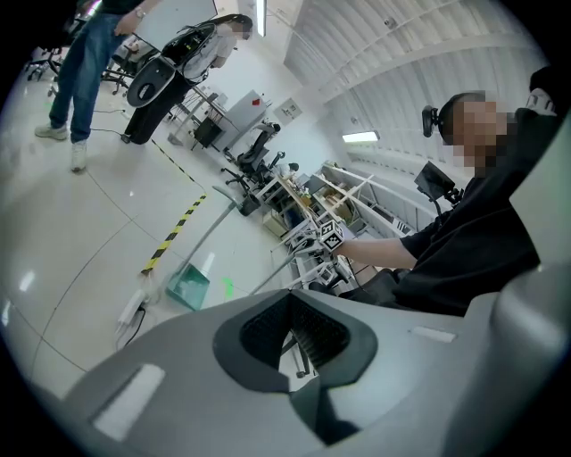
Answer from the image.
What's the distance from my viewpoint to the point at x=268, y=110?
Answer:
About 2.74 m.
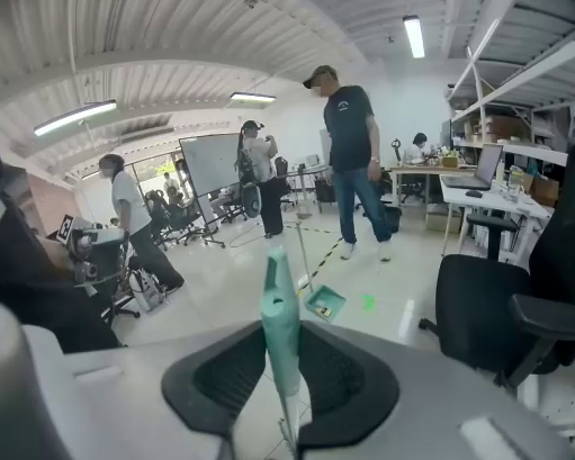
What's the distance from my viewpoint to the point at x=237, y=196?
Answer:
About 3.59 m.
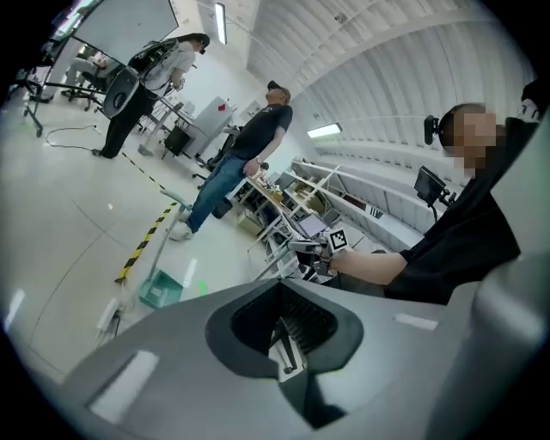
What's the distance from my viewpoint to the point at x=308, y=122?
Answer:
About 3.28 m.
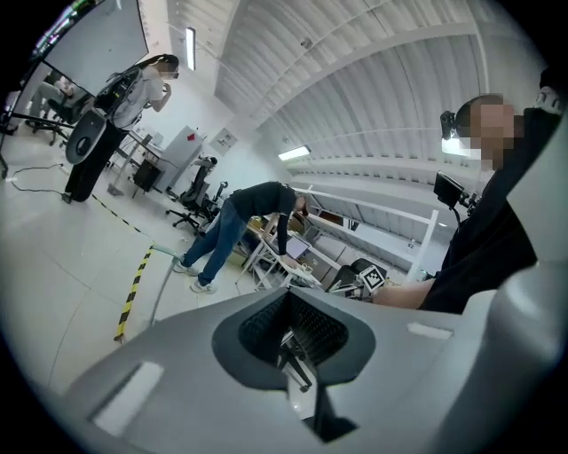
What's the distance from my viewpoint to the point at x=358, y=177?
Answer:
About 2.65 m.
